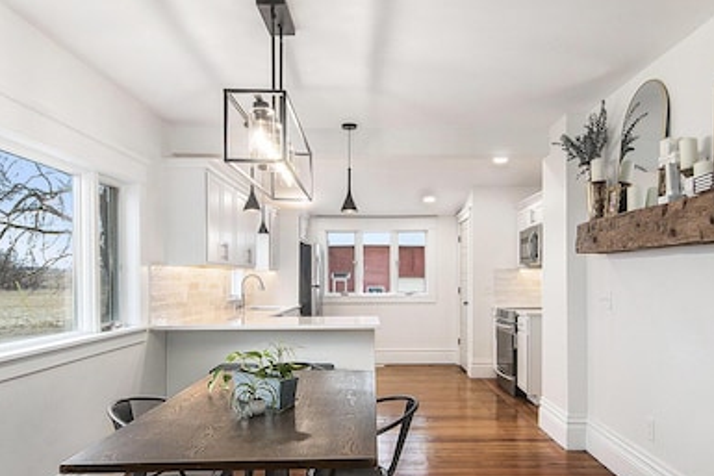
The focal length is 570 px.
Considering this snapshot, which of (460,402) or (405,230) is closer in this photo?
(460,402)

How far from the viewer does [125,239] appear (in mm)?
3868

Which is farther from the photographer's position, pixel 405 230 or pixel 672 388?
pixel 405 230

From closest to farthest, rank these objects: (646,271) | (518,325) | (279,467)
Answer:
(279,467)
(646,271)
(518,325)

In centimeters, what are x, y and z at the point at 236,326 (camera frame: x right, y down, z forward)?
(-87, 65, 406)

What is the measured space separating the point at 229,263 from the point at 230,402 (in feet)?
9.19

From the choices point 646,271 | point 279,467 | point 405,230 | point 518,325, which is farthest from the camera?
point 405,230

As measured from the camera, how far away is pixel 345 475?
2.19 metres

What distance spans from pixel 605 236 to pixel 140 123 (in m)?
3.10

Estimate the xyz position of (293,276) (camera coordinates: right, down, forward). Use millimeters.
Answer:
(-872, 562, 7884)

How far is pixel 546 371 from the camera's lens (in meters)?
4.47

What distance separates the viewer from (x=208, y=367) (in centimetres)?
419

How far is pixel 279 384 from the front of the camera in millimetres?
2092

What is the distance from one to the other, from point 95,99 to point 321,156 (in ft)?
5.77

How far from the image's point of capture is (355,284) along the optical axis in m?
8.66

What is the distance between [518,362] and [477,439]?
66.3 inches

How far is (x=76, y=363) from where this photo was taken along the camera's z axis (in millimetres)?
3060

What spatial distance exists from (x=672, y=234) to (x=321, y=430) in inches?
71.1

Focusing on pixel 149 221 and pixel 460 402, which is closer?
pixel 149 221

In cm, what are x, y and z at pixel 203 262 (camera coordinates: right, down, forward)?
(-118, 20, 436)

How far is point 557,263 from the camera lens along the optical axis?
4190 millimetres

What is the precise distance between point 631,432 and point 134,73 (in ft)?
11.8

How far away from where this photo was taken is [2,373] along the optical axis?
2.44 meters
